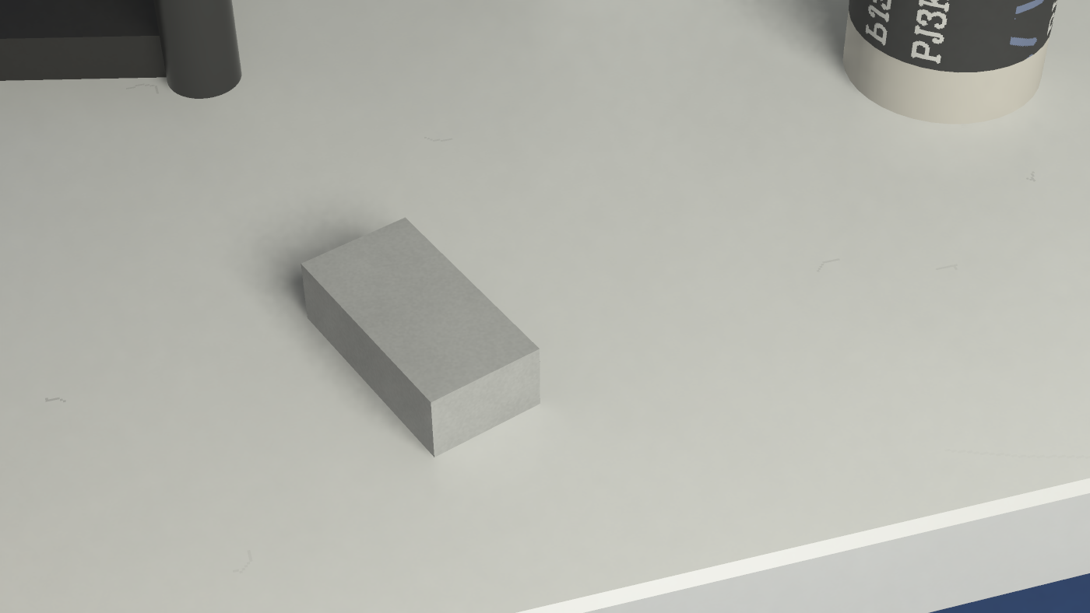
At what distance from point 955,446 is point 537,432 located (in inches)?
3.25

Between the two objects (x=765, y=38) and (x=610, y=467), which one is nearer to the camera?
(x=610, y=467)

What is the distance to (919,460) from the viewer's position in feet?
1.261

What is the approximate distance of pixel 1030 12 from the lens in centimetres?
44.7

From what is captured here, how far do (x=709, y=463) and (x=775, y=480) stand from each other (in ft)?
0.043

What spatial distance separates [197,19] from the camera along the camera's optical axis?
458 mm

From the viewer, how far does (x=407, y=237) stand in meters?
0.411

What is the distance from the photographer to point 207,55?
465 mm

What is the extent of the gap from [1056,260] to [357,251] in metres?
0.152

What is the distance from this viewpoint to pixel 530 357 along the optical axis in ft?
1.265

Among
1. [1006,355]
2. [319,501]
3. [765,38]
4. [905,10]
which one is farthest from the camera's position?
[765,38]

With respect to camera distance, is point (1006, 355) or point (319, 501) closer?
point (319, 501)

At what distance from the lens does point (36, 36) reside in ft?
1.545

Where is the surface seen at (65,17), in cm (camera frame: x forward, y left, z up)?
(47.7, 11.7, 7.0)

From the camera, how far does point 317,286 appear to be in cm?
40.2

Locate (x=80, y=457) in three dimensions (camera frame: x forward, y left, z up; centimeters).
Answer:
(38.6, 9.1, -3.0)

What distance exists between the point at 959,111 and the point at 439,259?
137mm

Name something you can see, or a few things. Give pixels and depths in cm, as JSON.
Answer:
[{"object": "block", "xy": [422, 335], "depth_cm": 38.9}]
